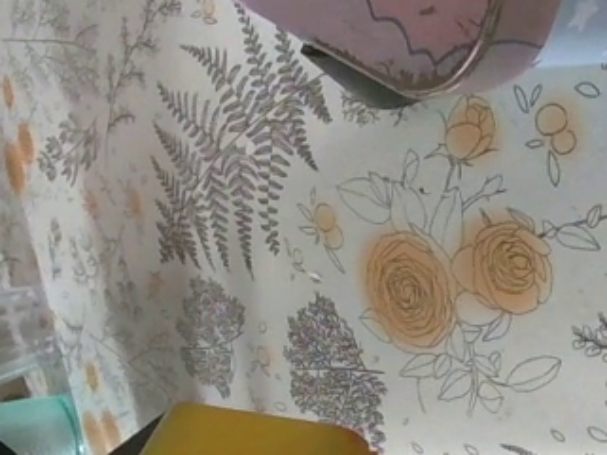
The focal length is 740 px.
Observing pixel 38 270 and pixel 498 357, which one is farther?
pixel 38 270

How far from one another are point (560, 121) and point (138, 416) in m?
0.34

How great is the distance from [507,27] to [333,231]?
157 millimetres

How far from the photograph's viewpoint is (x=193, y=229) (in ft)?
1.12

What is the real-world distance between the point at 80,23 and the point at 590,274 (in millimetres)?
307

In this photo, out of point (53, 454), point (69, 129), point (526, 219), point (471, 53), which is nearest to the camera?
point (471, 53)

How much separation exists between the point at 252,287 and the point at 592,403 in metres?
0.16

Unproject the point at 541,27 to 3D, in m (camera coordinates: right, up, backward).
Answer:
(0.035, 0.029, -0.112)

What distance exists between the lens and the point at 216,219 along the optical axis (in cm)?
32.3

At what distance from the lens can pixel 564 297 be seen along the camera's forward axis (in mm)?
191

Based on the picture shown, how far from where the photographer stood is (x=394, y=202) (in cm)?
23.4

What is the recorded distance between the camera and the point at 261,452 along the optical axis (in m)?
0.11

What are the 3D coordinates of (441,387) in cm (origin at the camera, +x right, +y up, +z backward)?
(4.4, -5.1, -23.3)

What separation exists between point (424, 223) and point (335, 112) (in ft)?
0.17

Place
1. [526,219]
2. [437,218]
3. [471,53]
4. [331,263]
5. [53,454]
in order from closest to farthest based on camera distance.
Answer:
[471,53], [526,219], [437,218], [331,263], [53,454]

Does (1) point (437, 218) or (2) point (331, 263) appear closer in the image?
(1) point (437, 218)

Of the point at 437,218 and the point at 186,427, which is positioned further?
the point at 437,218

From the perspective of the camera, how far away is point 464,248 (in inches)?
8.45

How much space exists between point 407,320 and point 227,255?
0.11m

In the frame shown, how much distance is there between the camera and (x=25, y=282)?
0.57 m

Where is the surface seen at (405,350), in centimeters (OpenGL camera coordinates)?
(3.4, -4.1, -24.3)

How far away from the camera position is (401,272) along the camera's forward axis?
237mm

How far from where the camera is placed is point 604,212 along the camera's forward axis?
178 millimetres
